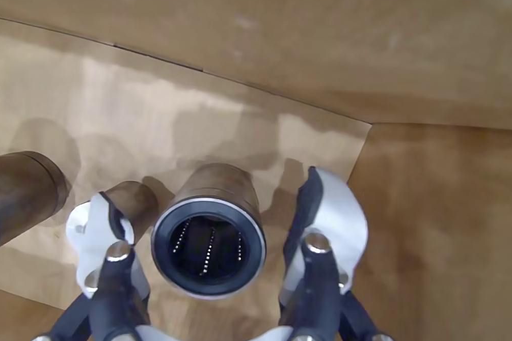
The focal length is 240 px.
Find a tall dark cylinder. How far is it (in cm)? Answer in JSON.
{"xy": [210, 204], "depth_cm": 10.0}
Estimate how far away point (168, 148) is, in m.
0.162
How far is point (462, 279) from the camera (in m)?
0.073
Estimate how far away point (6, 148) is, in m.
0.169
